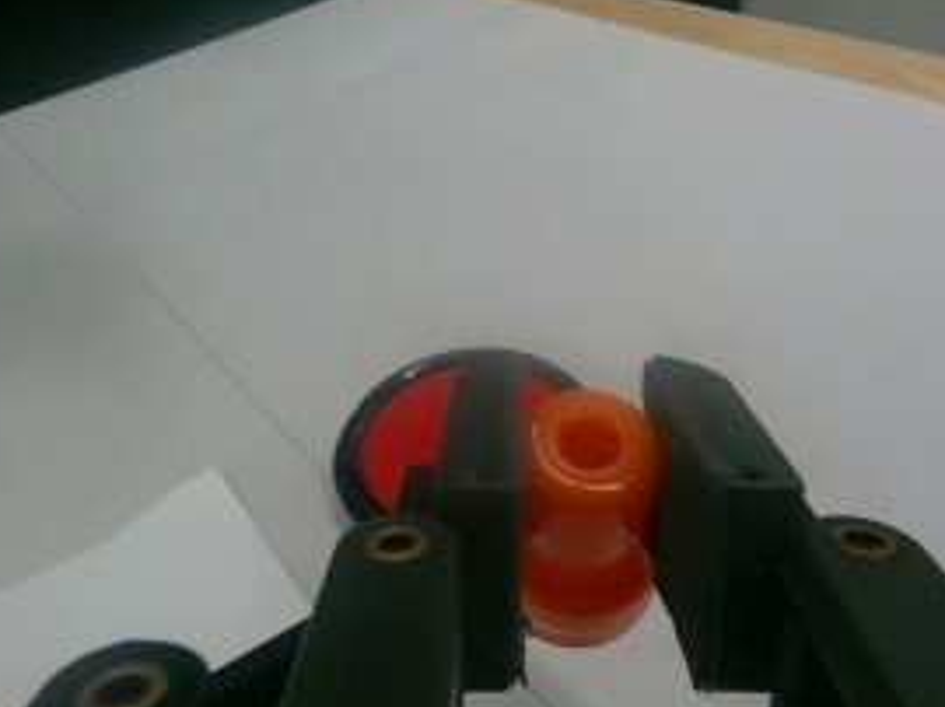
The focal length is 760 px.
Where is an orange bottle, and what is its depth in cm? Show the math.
Pixel: (593, 439)
Edge pixels: (584, 646), (597, 395)
Apparent span = √((597 - 584)² + (646 - 395)²) = 251 px
Actual span ≈ 3.3 cm
Distance from the camera = focal length · actual span / apparent span = 760 · 3.3 / 251 = 10.0 cm
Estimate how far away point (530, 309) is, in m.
0.251
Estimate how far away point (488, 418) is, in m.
0.087
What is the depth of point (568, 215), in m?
0.291
